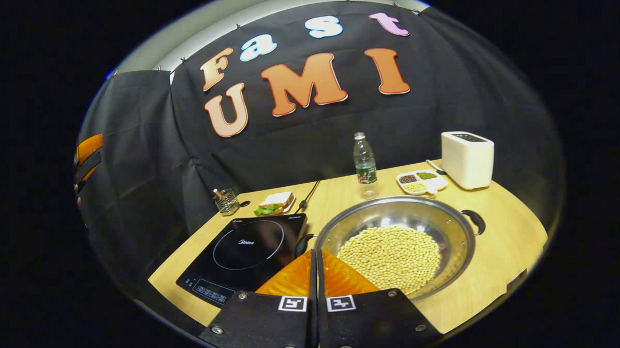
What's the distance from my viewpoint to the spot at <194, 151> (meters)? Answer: 0.906 meters
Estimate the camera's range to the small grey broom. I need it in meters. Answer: I can't see the small grey broom here.
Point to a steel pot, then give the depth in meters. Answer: <396, 213>, 0.261 meters
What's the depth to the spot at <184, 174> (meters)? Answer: 0.831 meters
